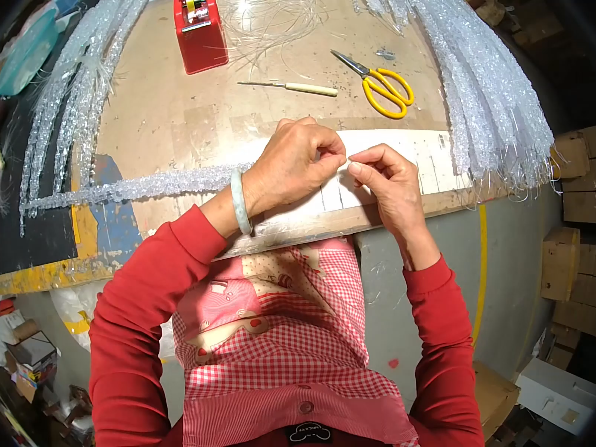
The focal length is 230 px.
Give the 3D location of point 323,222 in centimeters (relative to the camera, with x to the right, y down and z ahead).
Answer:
(3.5, -0.1, 31.4)

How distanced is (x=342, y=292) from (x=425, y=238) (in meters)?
0.267

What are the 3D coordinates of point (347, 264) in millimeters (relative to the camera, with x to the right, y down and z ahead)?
(119, 98, 542)

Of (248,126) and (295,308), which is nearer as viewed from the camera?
(248,126)

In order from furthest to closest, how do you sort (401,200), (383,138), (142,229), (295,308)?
(295,308) > (383,138) > (142,229) > (401,200)

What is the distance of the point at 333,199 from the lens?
0.315 m

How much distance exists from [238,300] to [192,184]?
0.691 ft

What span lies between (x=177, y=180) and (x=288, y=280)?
0.969 ft

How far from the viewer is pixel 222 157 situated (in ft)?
0.958

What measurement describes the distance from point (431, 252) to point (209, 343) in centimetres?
36.1

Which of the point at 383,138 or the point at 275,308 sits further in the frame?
the point at 275,308

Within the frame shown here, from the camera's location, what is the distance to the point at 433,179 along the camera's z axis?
1.121 feet

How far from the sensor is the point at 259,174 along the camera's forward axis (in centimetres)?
21.7

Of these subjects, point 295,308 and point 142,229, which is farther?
point 295,308

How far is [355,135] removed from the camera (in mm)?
322

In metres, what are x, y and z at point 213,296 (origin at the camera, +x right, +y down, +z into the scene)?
(-0.148, 0.128, 0.370)

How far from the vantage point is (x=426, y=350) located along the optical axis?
0.938ft

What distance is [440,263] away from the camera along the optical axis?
25.8 cm

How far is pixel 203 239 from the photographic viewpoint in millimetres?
204

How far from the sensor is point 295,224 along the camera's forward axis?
30.7 centimetres

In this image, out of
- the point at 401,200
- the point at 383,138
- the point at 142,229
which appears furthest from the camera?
the point at 383,138

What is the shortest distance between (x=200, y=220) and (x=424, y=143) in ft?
1.216

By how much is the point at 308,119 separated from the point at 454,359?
36.8 cm
